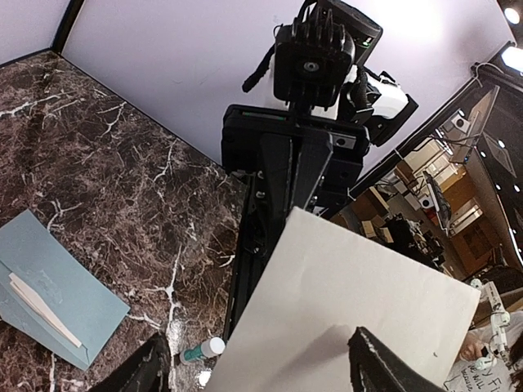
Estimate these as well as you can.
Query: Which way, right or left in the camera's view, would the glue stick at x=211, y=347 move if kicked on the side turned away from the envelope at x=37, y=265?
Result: left
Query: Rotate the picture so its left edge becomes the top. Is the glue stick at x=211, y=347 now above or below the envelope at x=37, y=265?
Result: below
